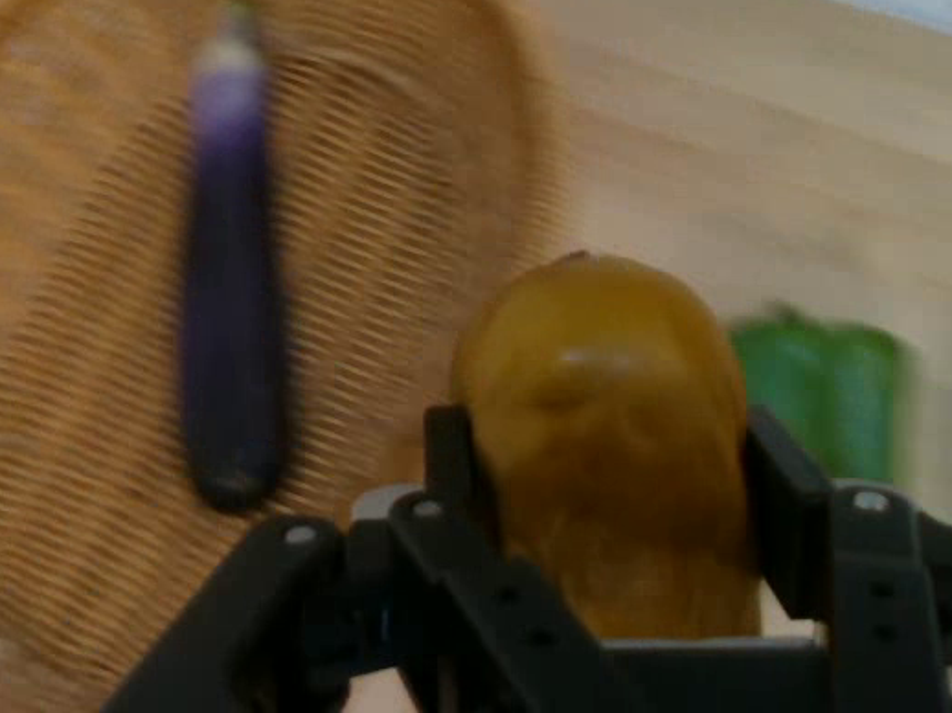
Need the farther of the yellow-orange fruit located at x=607, y=421 and the woven wicker basket located at x=46, y=436 from the camera.

the woven wicker basket

How wide is the long purple eggplant located at x=230, y=326 from the gripper's point of view?

3.6 cm

Compute the real length of the long purple eggplant located at x=230, y=326.

18.8 cm

Please report the distance between the lens and the long purple eggplant located at x=230, y=326.

40.6 cm

